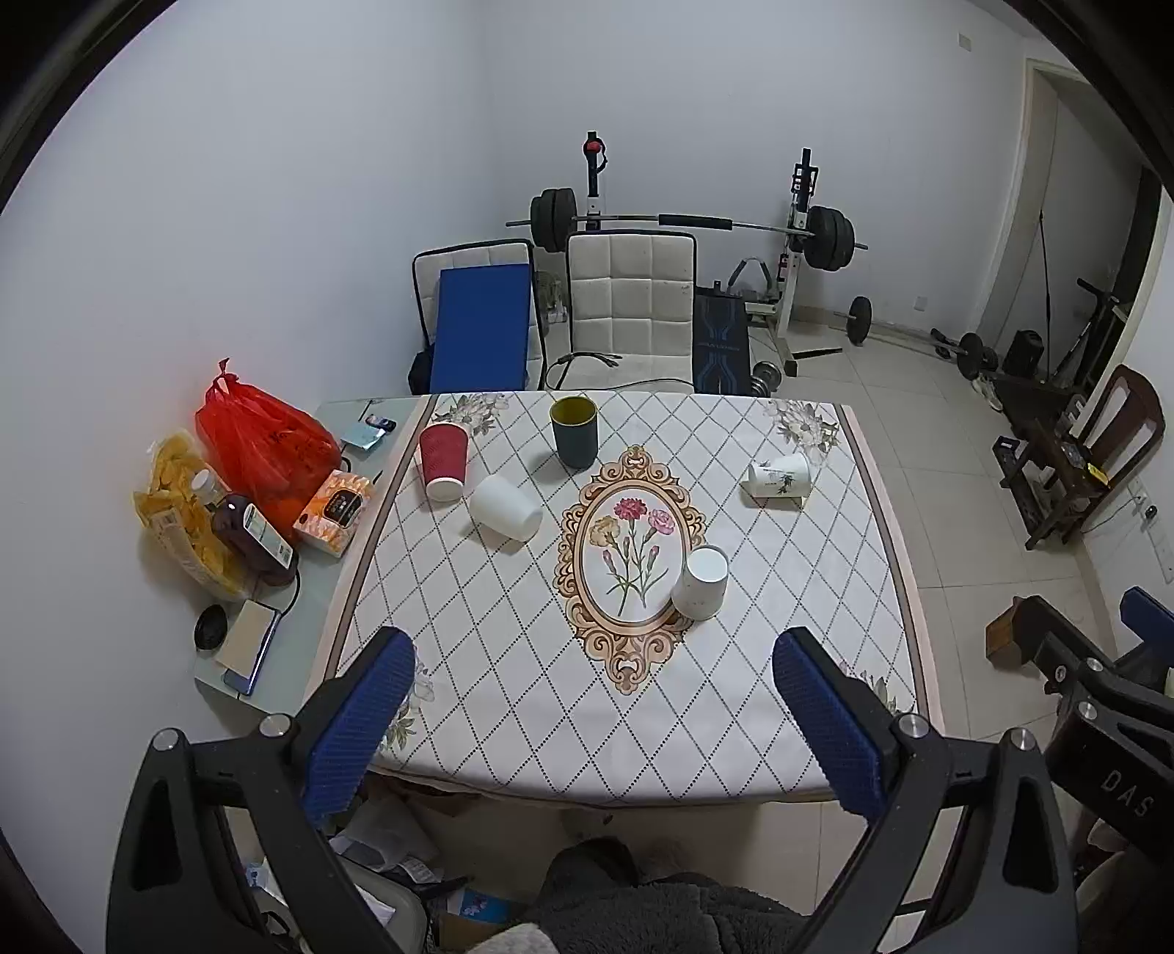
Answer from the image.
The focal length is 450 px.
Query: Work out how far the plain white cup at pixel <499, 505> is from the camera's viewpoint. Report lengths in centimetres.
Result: 62.0
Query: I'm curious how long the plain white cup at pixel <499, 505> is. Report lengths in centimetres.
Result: 10.7
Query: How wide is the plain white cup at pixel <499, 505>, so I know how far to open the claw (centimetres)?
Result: 6.8
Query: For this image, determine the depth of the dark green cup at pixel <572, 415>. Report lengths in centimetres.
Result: 70.3
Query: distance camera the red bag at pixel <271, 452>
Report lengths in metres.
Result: 0.621
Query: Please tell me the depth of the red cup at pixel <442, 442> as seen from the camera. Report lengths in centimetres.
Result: 69.5
